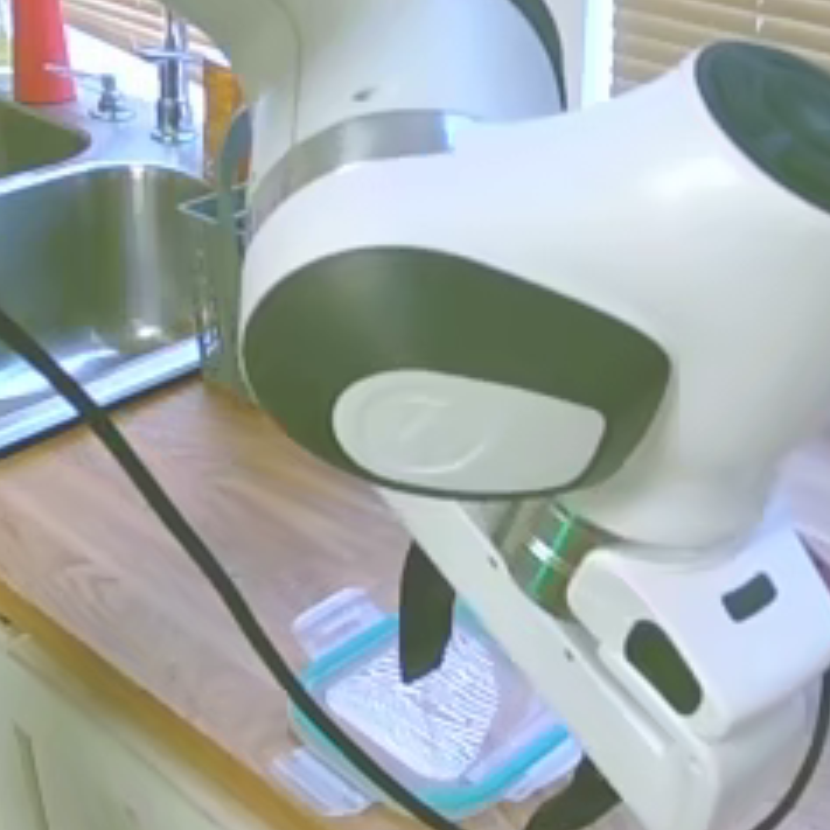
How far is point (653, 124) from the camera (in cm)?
33.4
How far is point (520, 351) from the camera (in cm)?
32.9
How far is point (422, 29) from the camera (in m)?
0.381
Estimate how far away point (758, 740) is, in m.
0.434
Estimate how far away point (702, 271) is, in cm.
33.5
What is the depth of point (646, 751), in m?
0.462
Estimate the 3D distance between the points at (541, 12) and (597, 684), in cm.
22.6
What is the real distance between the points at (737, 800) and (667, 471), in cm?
12.4
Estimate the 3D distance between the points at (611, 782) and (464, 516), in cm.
10.9
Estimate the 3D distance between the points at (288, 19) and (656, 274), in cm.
14.2
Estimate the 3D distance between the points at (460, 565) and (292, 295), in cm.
20.8
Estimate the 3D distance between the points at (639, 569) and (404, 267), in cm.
13.9
